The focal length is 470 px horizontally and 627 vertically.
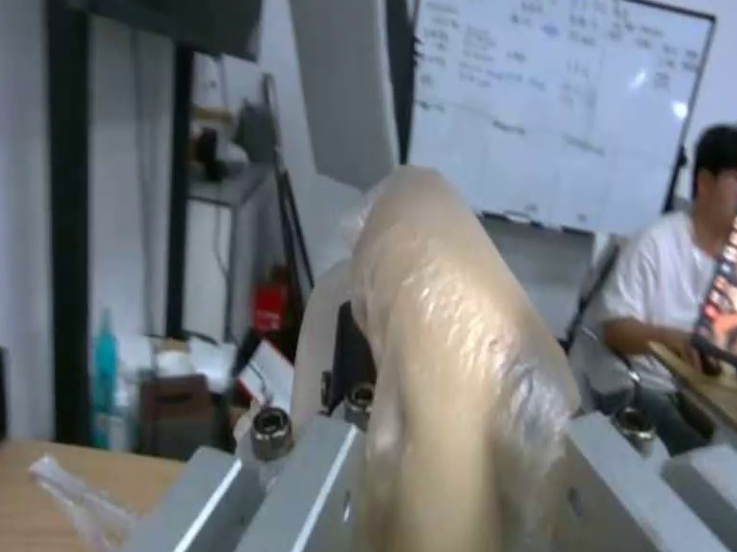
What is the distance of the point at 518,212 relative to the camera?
2.75 metres

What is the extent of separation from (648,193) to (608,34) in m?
0.76

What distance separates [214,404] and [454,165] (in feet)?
6.31

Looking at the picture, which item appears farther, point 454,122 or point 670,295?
point 454,122

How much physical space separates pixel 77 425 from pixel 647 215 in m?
3.05

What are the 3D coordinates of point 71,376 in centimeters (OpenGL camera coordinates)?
(-47.6, -12.2, -75.2)

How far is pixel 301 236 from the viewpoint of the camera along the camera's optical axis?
2822 millimetres

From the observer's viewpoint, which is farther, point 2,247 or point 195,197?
point 195,197

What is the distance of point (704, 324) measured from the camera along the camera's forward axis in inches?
41.64

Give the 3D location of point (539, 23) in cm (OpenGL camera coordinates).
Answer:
(94.2, 104.3, -256.7)

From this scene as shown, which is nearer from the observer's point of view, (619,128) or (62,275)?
(62,275)

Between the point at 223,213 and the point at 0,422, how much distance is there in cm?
116.7

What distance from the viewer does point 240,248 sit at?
191.2 cm

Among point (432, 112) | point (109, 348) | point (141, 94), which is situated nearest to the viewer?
point (109, 348)

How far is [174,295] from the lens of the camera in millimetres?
1329

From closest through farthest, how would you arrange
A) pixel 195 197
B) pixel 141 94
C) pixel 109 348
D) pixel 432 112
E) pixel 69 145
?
pixel 69 145
pixel 109 348
pixel 141 94
pixel 195 197
pixel 432 112

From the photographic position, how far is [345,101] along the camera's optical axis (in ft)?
5.28

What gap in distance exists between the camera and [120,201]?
107.8cm

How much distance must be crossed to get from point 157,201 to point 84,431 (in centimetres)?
61.6

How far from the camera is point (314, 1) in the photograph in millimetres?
1580

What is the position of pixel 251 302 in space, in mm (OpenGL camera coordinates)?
(-609, -103, -2466)

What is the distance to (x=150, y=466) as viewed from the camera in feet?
2.02

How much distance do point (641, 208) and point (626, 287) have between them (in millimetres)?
1378
